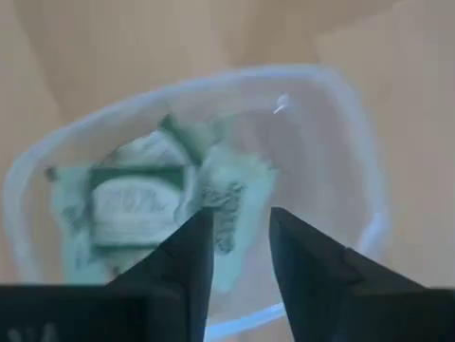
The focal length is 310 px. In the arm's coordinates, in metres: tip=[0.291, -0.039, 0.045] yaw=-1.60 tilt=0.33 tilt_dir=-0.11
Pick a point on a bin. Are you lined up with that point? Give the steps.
Bin: pixel (354, 142)
Spot straight below the gripper: (232, 210)
Error right in the picture ≈ 0.070 m
Error up in the picture ≈ 0.032 m
Picture right, in the arm's axes = (cos(yaw), sin(yaw)) = (cos(-1.60), sin(-1.60)) = (-0.029, -1.000)
Picture up, in the arm's axes = (-sin(yaw), cos(yaw)) = (1.000, -0.029)
Move = error right × picture right + error up × picture up = 0.070 × (-0.029, -1.000) + 0.032 × (1.000, -0.029) = (0.030, -0.071) m
Target = tip + move = (0.291, -0.039) + (0.030, -0.071) = (0.321, -0.110) m
Distance to move = √(0.030² + (-0.071)²) = 0.077 m
Lined up (within 0.02 m)? 0.077 ≥ 0.02, so no
